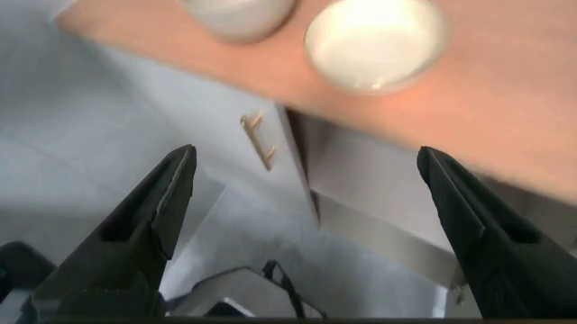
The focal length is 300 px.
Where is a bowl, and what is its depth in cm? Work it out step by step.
Location: (375, 40)
Opposite edges: (306, 47), (444, 47)
Size in the image = 444 - 306 = 138 px
Actual size ≈ 14.4 cm
Distance = focal length × actual size / size in the image = 300 × 14.4 / 138 = 31.3 cm
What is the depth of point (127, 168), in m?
0.72
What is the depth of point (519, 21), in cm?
33.7
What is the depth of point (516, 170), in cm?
24.6
